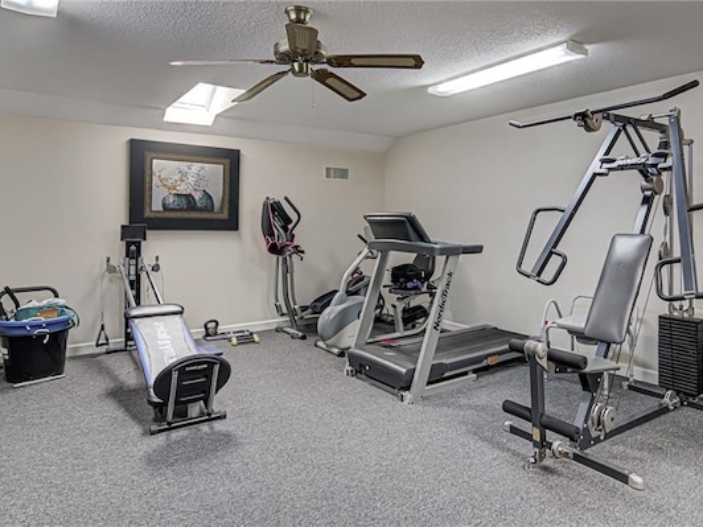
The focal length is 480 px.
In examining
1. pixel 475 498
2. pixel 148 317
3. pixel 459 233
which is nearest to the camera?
pixel 475 498

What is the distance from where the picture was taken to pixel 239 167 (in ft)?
18.9

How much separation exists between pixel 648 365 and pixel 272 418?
3216 mm

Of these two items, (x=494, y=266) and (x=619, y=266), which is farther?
(x=494, y=266)

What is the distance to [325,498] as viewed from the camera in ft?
7.86

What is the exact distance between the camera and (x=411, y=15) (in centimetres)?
272

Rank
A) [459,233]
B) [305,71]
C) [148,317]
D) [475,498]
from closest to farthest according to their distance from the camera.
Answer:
[475,498] < [305,71] < [148,317] < [459,233]

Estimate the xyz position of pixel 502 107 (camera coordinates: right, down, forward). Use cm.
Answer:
(156, -161, 503)

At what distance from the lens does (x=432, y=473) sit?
2660 millimetres

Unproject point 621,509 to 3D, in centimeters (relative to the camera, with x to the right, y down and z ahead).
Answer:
(130, 118, 236)

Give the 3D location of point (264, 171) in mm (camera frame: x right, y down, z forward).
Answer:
(-1080, -1149, 5960)

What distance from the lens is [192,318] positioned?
552 cm

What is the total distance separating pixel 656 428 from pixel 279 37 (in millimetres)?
3575

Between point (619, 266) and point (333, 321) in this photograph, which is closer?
point (619, 266)

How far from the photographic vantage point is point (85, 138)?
4801 mm

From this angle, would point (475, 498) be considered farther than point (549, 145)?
No

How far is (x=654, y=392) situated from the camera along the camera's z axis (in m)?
3.93

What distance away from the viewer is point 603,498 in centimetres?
245

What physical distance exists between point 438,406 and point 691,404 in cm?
188

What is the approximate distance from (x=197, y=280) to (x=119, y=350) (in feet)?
3.67

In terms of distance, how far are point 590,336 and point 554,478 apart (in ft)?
2.98

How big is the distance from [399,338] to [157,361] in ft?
7.79

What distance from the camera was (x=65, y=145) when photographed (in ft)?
15.4
